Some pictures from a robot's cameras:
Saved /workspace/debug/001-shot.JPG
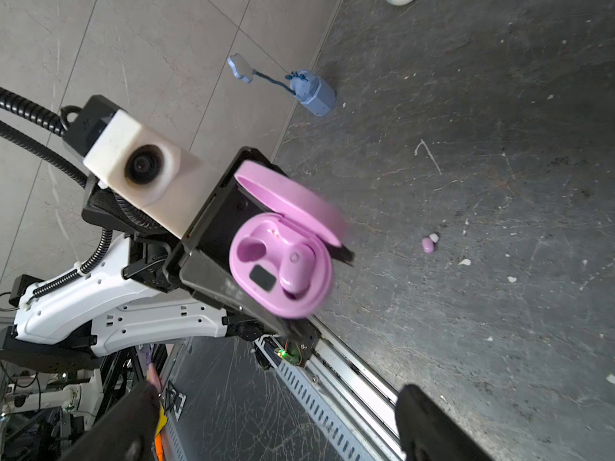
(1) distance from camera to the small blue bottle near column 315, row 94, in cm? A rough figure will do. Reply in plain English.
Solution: 61 centimetres, roughly.
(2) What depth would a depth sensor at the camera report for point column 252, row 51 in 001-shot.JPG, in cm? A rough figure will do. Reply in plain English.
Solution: It's roughly 70 centimetres from the lens.
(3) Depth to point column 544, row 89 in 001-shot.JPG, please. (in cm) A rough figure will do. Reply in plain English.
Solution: Maybe 41 centimetres.
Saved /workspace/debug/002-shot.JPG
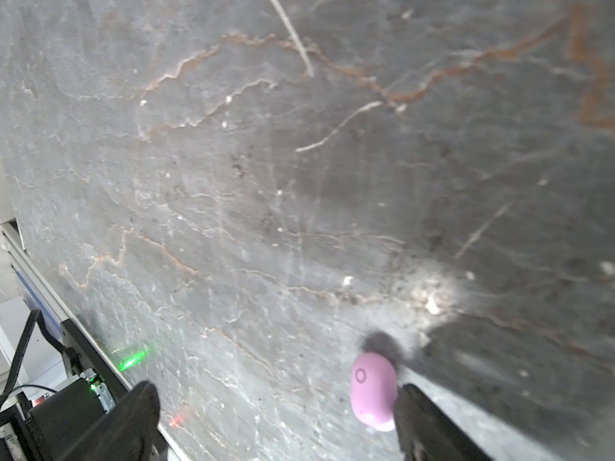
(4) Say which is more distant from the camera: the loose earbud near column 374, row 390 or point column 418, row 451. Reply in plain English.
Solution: I'd go with the loose earbud near column 374, row 390.
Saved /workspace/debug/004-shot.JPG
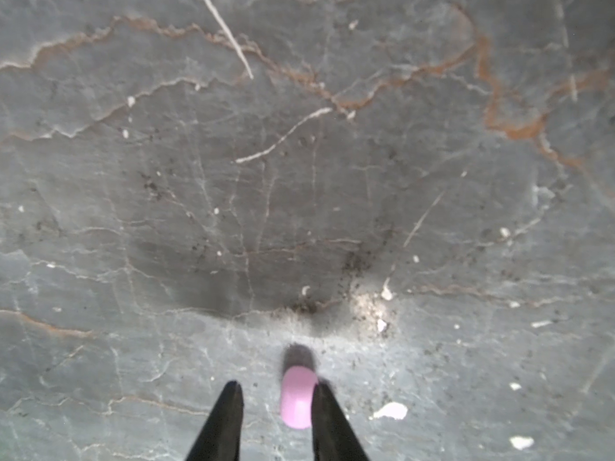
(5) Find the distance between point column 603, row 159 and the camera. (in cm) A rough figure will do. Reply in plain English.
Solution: The camera is 9 centimetres from point column 603, row 159.
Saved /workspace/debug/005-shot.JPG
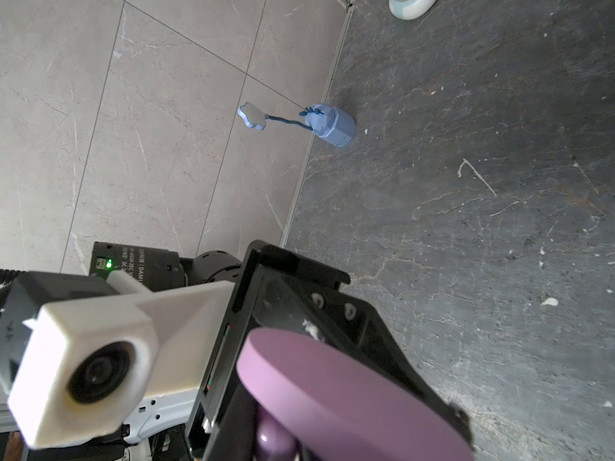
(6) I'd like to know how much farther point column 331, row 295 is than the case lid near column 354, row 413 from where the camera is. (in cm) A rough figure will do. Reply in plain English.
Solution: It's 7 centimetres farther away.
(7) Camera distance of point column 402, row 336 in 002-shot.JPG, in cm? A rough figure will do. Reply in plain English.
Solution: Maybe 11 centimetres.
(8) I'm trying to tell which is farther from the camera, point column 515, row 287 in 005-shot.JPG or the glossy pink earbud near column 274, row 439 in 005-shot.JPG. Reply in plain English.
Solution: It's point column 515, row 287 in 005-shot.JPG.
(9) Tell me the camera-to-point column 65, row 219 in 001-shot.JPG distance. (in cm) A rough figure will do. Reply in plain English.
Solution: 56 centimetres from the camera.
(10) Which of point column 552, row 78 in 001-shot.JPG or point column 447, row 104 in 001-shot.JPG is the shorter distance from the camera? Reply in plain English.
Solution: That's point column 552, row 78 in 001-shot.JPG.
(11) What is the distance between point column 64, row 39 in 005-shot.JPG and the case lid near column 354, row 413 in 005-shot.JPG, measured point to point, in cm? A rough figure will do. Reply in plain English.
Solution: Just about 66 centimetres.
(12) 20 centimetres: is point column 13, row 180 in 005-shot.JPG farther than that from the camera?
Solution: Yes.
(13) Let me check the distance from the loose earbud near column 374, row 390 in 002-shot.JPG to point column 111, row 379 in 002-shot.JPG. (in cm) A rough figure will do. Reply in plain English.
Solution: ~31 centimetres
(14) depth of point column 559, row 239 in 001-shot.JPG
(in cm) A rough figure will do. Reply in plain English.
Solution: Depth: 36 centimetres.
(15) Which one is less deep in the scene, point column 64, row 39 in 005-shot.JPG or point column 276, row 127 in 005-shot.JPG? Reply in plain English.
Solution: Point column 64, row 39 in 005-shot.JPG is closer.
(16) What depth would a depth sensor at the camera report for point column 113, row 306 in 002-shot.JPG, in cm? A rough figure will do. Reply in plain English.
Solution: About 25 centimetres from the camera.
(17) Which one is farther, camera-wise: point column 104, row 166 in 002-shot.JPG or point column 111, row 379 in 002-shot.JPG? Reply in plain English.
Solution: I'd go with point column 111, row 379 in 002-shot.JPG.
